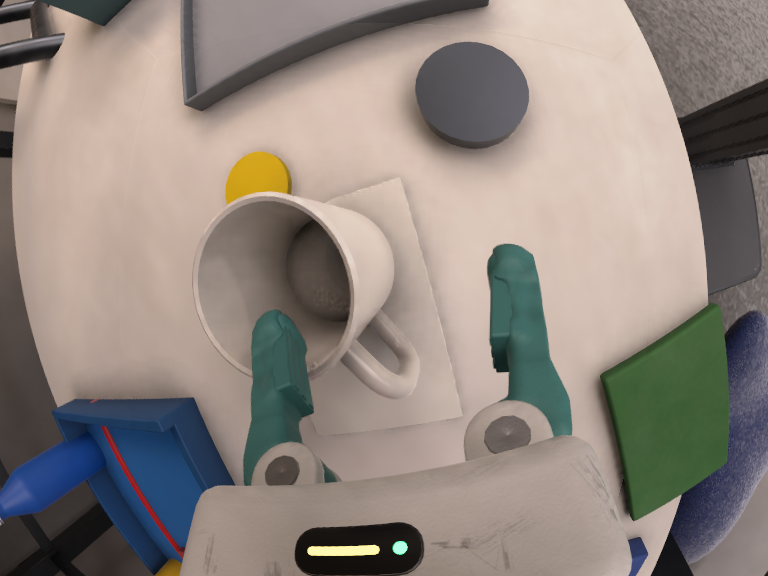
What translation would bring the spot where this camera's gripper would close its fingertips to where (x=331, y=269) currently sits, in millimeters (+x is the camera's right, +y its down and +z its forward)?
(-34, -16, 82)

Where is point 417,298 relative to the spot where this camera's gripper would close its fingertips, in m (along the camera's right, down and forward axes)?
(0.018, 0.002, 0.081)

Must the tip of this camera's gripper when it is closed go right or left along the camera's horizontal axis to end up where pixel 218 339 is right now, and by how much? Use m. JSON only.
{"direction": "left", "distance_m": 0.075}

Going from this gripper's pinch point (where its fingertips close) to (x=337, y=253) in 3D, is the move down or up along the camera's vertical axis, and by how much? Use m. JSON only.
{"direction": "up", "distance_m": 0.026}

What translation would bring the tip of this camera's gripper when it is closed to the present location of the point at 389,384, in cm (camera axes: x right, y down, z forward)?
(0.0, 3.5, 1.2)

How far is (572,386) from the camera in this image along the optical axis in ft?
0.645

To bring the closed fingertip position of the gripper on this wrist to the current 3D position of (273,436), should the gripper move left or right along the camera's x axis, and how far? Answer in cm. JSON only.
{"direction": "left", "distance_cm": 3.1}

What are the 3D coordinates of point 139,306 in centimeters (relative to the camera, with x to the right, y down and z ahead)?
(-23.1, 1.8, 26.1)

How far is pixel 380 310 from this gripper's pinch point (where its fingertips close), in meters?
0.067

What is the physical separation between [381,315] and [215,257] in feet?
0.306

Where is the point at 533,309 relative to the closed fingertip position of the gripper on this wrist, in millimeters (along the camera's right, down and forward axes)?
(39, 1, -36)

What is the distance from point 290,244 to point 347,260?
0.105 m

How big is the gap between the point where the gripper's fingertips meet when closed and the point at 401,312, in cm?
8.5

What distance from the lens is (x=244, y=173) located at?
0.691 feet

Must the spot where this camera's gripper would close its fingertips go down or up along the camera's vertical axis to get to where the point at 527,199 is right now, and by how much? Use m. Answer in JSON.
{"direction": "up", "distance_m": 0.058}

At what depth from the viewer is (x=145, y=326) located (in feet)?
0.864

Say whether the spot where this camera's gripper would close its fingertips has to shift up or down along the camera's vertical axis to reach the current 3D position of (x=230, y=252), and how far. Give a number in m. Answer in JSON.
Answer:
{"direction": "up", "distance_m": 0.022}

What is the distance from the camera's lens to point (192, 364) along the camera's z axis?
256 millimetres

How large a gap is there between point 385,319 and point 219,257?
3.68 inches

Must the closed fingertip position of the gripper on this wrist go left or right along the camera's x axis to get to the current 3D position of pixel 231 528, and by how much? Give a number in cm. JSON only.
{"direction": "left", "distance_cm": 2.8}
